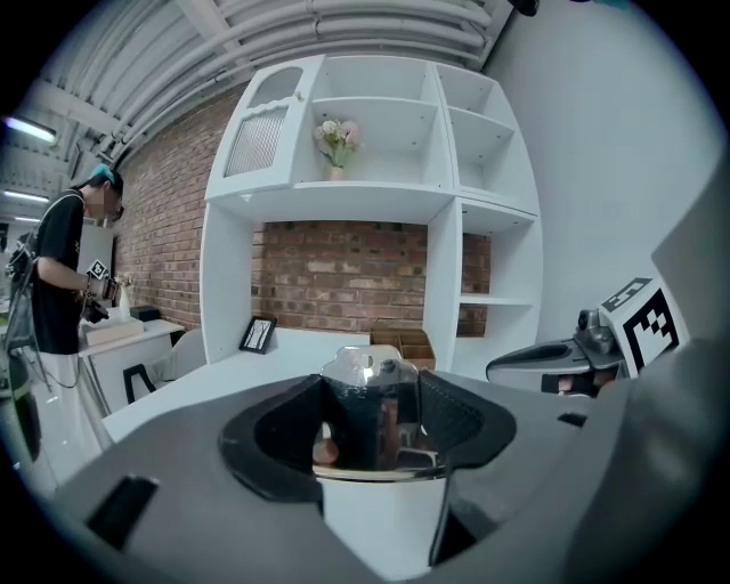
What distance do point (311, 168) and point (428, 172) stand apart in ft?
1.260

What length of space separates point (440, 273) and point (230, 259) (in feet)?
2.248

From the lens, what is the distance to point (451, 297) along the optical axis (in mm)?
400

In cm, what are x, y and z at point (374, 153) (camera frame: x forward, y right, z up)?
(58.2, 3.3, 55.5)

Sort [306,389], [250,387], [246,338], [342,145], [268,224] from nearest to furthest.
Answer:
[306,389], [250,387], [342,145], [246,338], [268,224]

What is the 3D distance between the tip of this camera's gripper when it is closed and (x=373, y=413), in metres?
0.034

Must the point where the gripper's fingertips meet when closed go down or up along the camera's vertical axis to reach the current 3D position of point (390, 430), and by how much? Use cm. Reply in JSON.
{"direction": "down", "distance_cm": 2.0}

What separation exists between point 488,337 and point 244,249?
0.998 meters

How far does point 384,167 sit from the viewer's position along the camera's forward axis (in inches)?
23.18

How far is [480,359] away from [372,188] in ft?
2.208

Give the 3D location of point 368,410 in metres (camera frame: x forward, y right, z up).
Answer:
(0.079, 0.001, -0.061)

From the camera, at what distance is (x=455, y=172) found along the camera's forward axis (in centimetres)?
35.8

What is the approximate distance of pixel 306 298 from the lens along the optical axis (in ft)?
2.301

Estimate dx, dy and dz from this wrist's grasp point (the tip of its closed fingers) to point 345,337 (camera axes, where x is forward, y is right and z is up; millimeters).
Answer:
(514, -87, -116)

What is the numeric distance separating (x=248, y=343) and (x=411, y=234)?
77.4 centimetres

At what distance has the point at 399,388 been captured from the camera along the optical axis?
0.278ft

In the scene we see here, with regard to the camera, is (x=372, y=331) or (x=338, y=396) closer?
(x=338, y=396)

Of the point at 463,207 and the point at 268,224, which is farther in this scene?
the point at 268,224

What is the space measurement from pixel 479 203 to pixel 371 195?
0.279 m

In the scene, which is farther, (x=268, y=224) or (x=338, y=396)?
(x=268, y=224)

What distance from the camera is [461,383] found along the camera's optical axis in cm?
6.7

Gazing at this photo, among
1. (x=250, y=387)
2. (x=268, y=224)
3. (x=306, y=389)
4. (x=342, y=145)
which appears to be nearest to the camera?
(x=306, y=389)

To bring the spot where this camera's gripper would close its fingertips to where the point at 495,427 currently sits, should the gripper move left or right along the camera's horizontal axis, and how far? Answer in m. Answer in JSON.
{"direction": "right", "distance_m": 0.032}

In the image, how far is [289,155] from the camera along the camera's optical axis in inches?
13.58

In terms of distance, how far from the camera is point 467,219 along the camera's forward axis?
458 mm

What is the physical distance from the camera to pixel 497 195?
13.99 inches

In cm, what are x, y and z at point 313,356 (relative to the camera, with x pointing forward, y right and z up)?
(58.9, -19.4, -23.7)
